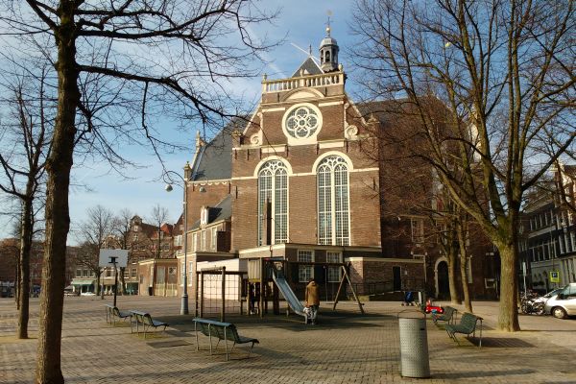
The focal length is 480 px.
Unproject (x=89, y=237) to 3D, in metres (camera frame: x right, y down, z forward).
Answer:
(-25.04, 5.76, 61.12)

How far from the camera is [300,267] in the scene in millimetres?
37000

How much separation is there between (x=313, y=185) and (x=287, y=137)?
5.04m

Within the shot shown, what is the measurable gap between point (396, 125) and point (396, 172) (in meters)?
2.88

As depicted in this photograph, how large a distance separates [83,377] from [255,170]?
3537 centimetres

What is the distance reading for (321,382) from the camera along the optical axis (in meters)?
7.88

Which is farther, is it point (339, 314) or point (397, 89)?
point (339, 314)

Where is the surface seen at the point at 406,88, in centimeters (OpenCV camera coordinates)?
(386, -336, 1577)

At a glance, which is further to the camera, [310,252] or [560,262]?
[560,262]

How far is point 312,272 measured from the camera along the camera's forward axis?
122ft

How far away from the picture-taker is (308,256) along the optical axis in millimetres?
37188

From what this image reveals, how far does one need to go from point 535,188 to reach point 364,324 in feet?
46.4

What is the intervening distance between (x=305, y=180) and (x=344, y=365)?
32.8 meters

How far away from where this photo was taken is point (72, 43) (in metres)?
6.54

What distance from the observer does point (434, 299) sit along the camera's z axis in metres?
41.6

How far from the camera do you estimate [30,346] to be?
1236 centimetres

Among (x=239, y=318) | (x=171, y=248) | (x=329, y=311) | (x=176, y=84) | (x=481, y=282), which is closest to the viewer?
(x=176, y=84)

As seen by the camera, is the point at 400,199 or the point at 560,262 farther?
the point at 560,262

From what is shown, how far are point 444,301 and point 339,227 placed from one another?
10.2m

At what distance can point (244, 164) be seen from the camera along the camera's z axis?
144 feet

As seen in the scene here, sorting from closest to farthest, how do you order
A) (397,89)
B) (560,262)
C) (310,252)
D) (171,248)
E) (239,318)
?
(397,89) → (239,318) → (310,252) → (560,262) → (171,248)

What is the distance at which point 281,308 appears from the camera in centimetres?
2662

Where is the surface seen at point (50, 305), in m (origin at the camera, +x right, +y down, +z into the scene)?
(-2.96, 1.42, 6.02)
